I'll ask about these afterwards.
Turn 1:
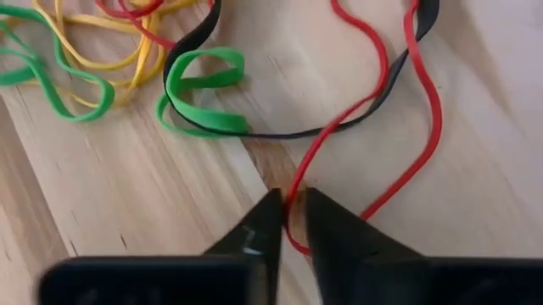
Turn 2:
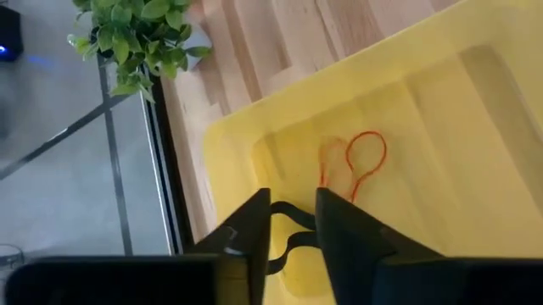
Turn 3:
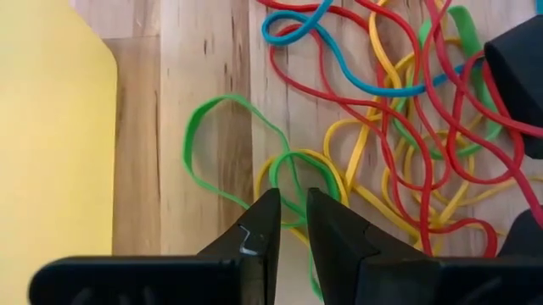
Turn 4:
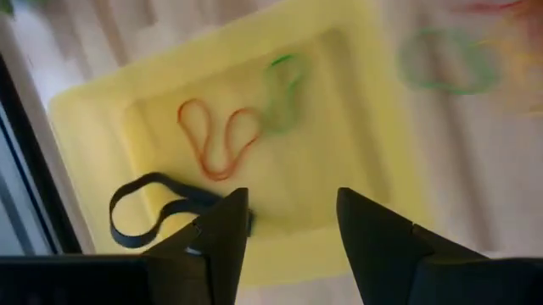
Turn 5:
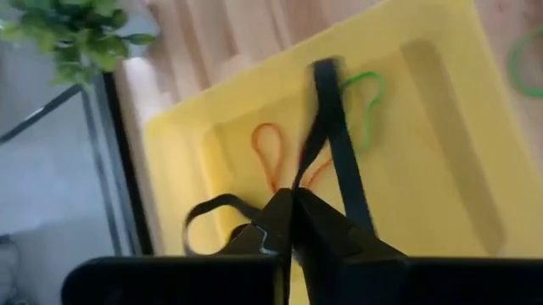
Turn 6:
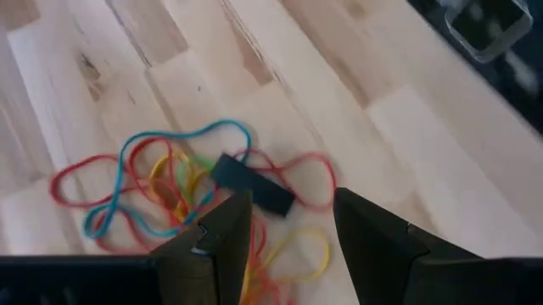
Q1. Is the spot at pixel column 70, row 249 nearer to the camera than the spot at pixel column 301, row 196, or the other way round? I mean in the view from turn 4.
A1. spot at pixel column 301, row 196

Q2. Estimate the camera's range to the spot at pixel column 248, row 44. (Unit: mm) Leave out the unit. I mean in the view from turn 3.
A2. 132

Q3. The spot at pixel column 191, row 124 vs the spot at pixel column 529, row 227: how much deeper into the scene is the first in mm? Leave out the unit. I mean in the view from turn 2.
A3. 159

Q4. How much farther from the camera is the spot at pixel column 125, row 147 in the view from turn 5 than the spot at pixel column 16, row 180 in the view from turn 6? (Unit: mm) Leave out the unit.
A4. 144

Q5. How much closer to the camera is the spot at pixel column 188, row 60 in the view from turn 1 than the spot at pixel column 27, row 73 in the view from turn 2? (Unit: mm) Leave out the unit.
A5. 2435

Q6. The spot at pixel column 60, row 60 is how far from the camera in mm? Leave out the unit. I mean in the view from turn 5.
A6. 259

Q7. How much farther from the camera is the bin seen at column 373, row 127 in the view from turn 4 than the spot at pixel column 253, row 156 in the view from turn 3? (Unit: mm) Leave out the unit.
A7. 110

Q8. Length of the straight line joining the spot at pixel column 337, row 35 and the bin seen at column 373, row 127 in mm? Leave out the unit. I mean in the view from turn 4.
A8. 86

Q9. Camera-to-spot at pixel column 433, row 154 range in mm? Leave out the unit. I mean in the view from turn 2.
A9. 224

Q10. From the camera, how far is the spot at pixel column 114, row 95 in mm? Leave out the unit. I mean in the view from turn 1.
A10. 120

